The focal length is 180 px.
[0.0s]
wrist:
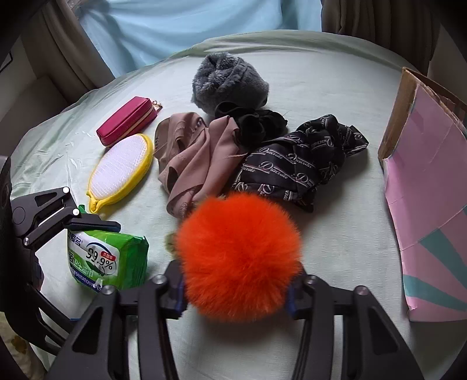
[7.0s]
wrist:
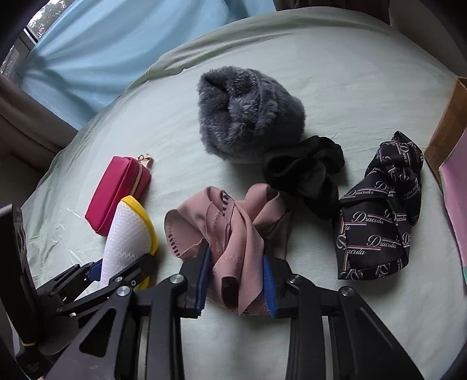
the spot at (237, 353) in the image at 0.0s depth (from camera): 8.6 centimeters
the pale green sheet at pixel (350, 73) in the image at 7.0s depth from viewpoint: 16.4 centimeters
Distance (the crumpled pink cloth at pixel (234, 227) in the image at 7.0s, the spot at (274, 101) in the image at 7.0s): 8.9 centimeters
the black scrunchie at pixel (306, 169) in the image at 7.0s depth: 10.4 centimeters
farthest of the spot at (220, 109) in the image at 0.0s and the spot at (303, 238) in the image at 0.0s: the spot at (220, 109) in the image at 0.0s
